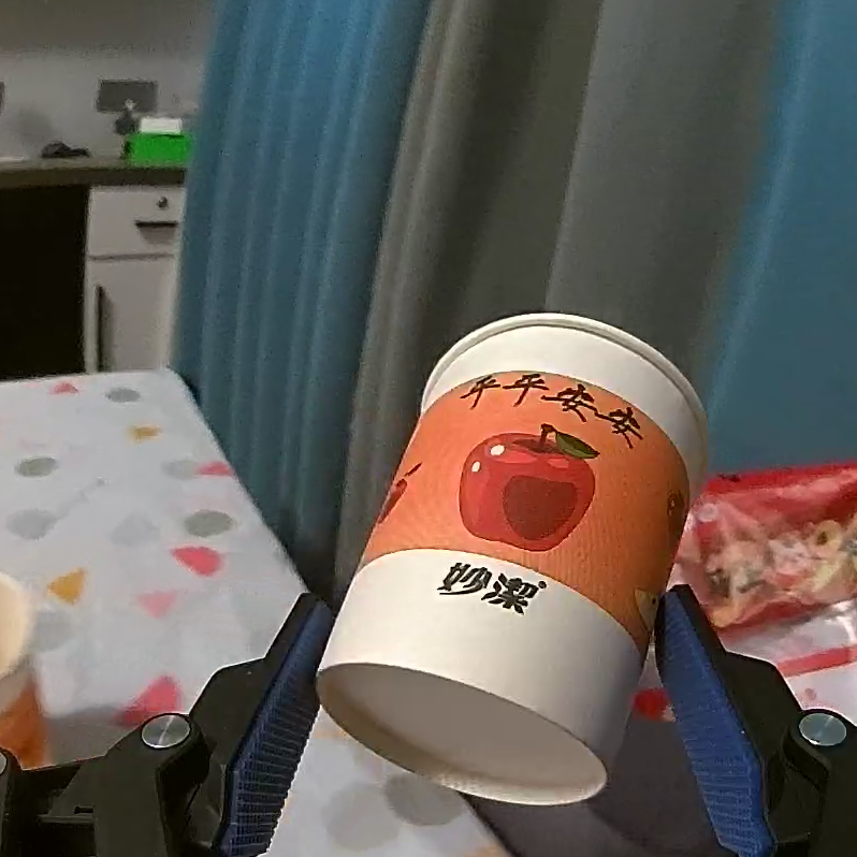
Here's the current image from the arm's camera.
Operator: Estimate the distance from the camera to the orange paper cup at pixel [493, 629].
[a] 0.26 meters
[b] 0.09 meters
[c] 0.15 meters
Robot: [b]
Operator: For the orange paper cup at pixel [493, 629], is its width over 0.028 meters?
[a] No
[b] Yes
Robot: [b]
